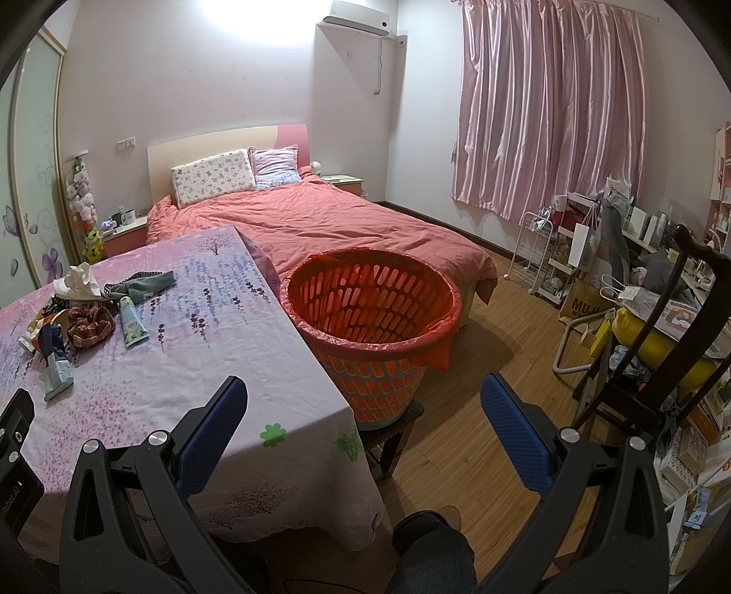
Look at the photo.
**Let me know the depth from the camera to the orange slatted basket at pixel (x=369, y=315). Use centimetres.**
Roughly 58 cm

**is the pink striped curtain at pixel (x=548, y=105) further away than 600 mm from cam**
Yep

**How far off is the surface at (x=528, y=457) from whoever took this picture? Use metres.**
Roughly 0.06 m

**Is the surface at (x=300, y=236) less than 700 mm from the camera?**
Nope

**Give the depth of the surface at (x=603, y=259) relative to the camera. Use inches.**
Roughly 50 in

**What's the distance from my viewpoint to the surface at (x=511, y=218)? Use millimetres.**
Roughly 2019 mm

